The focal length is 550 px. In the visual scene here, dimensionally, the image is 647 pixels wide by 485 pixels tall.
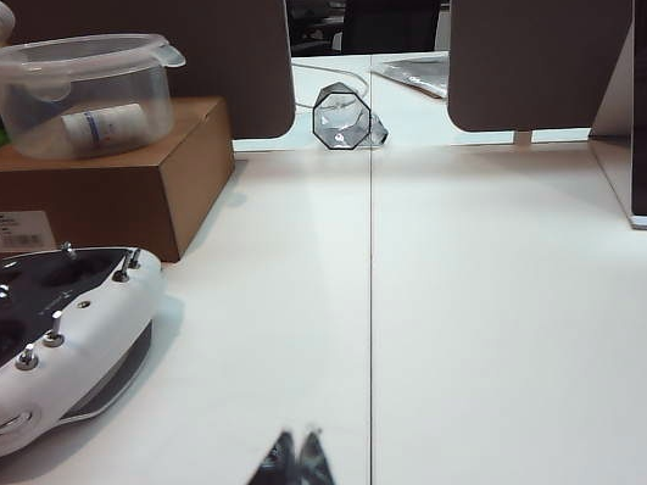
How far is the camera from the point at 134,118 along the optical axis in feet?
1.59

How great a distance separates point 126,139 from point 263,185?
0.607ft

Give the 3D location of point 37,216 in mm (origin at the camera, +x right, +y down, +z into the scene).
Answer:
(-239, -22, 479)

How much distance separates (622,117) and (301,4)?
241.4cm

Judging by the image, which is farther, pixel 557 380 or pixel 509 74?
pixel 509 74

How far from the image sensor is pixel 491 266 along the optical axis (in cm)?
45.0

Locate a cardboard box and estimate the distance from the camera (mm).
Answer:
(113, 177), 457 mm

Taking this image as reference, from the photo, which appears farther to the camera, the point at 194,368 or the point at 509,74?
the point at 509,74

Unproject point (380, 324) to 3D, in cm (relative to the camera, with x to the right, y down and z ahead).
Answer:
(4.1, 5.9, 39.3)

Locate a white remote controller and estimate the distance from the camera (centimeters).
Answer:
(39, 329), 31.9 centimeters

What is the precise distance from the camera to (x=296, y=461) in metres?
0.30

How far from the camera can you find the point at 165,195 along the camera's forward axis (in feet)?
1.52

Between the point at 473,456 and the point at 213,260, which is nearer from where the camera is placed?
the point at 473,456

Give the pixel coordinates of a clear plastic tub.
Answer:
(77, 90)

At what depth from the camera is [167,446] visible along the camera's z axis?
1.023 ft

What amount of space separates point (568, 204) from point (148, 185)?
396 mm

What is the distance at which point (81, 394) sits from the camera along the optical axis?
0.31 m

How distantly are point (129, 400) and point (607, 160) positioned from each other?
0.57 meters

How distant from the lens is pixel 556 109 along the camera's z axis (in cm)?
66.6

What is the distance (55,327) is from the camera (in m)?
0.31
